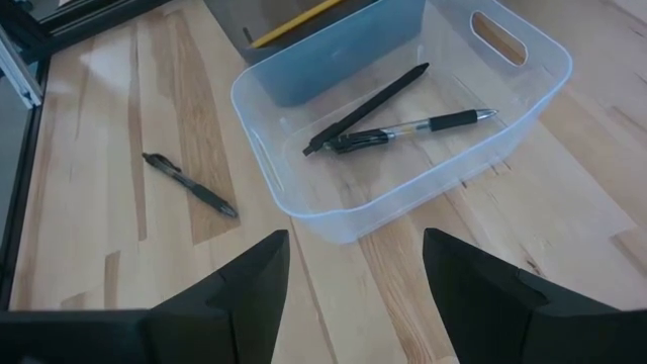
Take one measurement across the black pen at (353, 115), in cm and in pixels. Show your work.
Real span ~ 14.6 cm
Endpoints: (303, 152), (428, 62)
Span in pixels = sqrt((428 - 303)**2 + (152 - 62)**2) = 154 px
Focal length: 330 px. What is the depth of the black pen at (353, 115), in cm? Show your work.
Depth = focal length * real span / span in pixels = 330 * 14.6 / 154 = 31.3 cm
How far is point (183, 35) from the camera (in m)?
0.44
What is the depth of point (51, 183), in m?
0.36
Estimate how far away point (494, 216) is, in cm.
23.8
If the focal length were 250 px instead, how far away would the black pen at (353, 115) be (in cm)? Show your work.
Depth = focal length * real span / span in pixels = 250 * 14.6 / 154 = 23.7 cm
